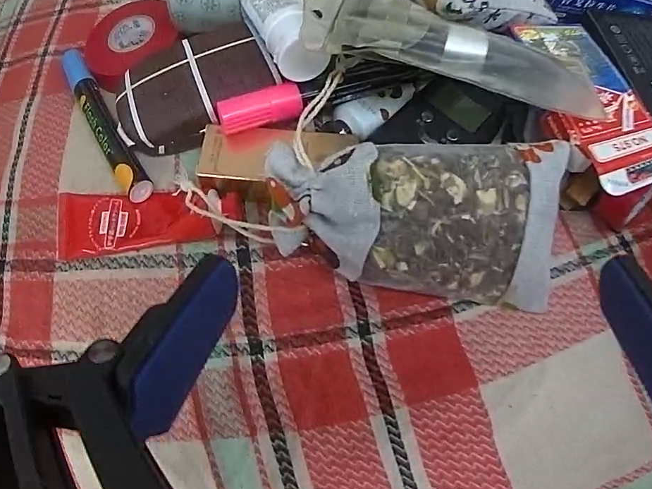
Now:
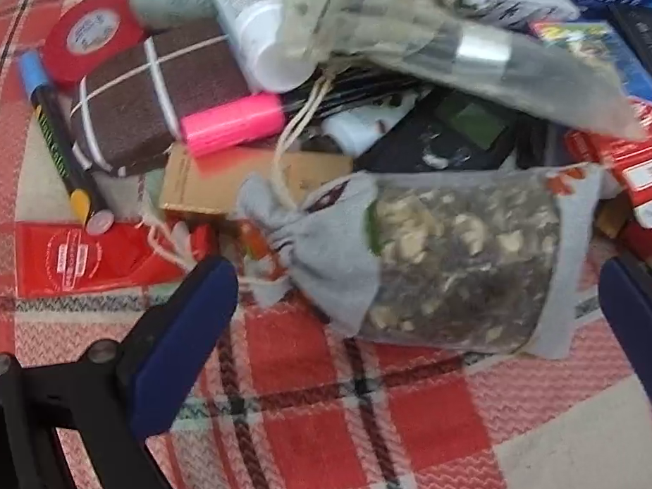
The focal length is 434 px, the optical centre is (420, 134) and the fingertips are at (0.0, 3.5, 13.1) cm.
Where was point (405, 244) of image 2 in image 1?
[399, 194]
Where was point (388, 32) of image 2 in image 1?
[388, 31]
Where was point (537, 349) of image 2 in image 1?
[517, 300]
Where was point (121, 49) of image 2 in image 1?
[158, 48]
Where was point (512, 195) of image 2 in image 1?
[489, 160]
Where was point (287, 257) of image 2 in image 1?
[305, 207]
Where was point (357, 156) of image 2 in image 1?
[364, 137]
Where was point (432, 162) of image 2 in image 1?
[426, 140]
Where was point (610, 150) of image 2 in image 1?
[578, 129]
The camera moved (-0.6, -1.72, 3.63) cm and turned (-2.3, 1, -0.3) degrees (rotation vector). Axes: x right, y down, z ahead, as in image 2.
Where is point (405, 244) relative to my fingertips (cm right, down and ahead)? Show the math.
Match in image 1: (399, 194)
Lens distortion: small
Without the rotation = (399, 194) rotated by (2.3, -1, 0.3) degrees = (391, 176)
Disparity in y = 176 - 244 = -68 px
Pixels from centre = 176 - 134 = 42 px
Depth = (focal length · move down - pixels from centre · move ahead) / disparity = (434 · (-1.72) - 42 · 3.63) / (-68) = (-746.48 - 152.46) / (-68) = -898.94 / (-68) = 13.2 cm
Right of the camera = (x - centre x) · depth / focal length = (405 - 420) · 13.2 / 434 = -0.5 cm
Down from the camera = (y - centre y) · depth / focal length = (244 - 134) · 13.2 / 434 = 3.3 cm
Offset = (right, down, depth) - fingertips = (-0.5, 3.3, 13.2) - (0.0, 3.5, 13.1) = (-0.5, -0.2, 0.1) cm
Would closing now pinch that exact spot? yes
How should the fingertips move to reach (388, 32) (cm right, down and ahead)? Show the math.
Match in image 1: (388, 31)
Lens distortion: small
Without the rotation = (388, 31) rotated by (2.3, -1, 0.3) degrees = (381, 12)
Disparity in y = 12 - 32 = -20 px
Pixels from centre = 12 - 134 = -122 px
Depth = (focal length · move down - pixels from centre · move ahead) / disparity = (434 · (-1.72) - (-122) · 3.63) / (-20) = (-746.48 - (-442.86)) / (-20) = -303.62 / (-20) = 15.2 cm
Right of the camera = (x - centre x) · depth / focal length = (388 - 420) · 15.2 / 434 = -1.1 cm
Down from the camera = (y - centre y) · depth / focal length = (32 - 134) · 15.2 / 434 = -3.6 cm
Offset = (right, down, depth) - fingertips = (-1.1, -3.6, 15.2) - (0.0, 3.5, 13.1) = (-1.1, -7.1, 2.1) cm
Would closing now pinch that exact spot? no
